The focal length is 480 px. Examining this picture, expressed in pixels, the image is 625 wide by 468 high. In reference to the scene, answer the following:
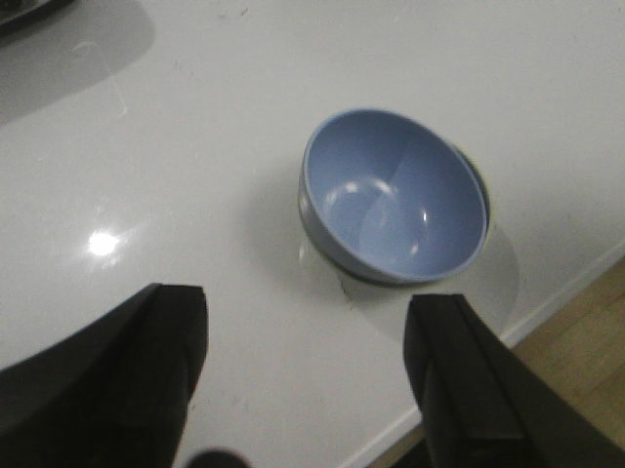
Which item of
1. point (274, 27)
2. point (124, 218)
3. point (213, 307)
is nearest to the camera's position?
point (213, 307)

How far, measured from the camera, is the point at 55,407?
0.068 metres

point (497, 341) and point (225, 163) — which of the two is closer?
point (497, 341)

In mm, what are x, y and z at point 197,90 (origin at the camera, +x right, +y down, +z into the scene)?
(-106, -112, 439)

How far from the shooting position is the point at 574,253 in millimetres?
379

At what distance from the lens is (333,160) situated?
353 millimetres

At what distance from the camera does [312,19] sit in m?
0.481

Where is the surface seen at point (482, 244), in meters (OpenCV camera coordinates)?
(0.111, 0.021, 0.314)

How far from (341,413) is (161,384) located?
0.268 meters

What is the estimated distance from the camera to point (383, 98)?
1.441 ft

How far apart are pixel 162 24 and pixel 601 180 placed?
0.426 metres

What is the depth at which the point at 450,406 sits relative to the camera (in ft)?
0.258

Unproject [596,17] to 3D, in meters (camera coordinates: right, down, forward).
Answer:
(0.288, -0.199, 0.490)

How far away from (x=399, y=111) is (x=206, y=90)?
177mm

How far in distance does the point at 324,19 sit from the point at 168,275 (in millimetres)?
295

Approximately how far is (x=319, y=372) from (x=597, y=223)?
0.253 metres

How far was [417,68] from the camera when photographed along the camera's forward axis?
455 mm

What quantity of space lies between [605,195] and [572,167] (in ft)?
0.113

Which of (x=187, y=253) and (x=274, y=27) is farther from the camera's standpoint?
(x=274, y=27)

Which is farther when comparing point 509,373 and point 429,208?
point 429,208

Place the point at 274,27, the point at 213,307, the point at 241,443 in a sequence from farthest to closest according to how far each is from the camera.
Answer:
the point at 274,27 → the point at 213,307 → the point at 241,443

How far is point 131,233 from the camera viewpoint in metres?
0.375

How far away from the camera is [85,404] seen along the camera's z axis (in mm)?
75
